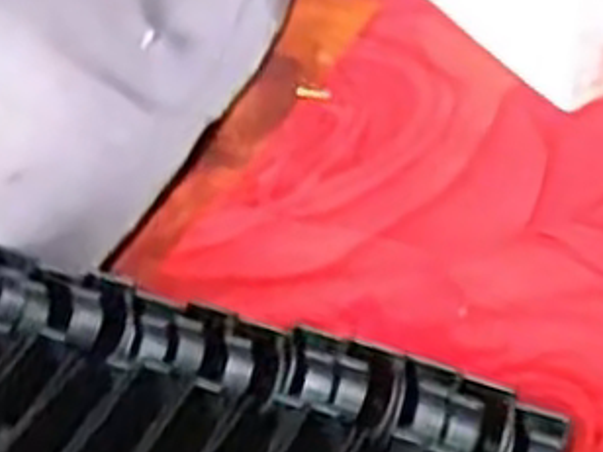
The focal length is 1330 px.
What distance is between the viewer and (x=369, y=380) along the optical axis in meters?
0.526

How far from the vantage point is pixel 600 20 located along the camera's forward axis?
2.315ft

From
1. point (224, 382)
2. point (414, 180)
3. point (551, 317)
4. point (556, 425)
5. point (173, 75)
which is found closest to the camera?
point (556, 425)

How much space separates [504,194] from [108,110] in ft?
0.778

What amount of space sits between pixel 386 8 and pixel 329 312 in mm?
272

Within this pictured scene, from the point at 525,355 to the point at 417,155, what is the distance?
0.159m

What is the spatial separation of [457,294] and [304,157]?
0.139 m

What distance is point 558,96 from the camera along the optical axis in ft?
2.346

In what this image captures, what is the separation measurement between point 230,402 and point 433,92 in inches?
11.22

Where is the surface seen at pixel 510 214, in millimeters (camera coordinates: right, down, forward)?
(104, -6, 657)

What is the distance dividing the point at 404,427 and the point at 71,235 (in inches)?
9.34

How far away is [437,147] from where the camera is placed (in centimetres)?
70.9

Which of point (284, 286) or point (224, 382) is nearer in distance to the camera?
point (224, 382)

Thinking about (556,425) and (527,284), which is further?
(527,284)

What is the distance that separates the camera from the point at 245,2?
32.86 inches

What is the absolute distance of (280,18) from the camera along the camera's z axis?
826 mm

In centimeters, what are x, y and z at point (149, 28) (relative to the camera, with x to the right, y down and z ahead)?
(-9.2, -12.0, 82.3)

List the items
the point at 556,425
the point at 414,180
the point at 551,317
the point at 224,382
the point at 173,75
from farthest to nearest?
the point at 173,75 > the point at 414,180 > the point at 551,317 > the point at 224,382 > the point at 556,425

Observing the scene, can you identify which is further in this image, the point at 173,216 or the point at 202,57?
the point at 202,57

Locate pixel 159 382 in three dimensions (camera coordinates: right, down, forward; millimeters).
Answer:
(-56, 62, 533)

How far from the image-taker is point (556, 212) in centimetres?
65.4

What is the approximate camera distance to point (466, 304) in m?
0.611

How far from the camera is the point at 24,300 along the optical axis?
0.575 metres
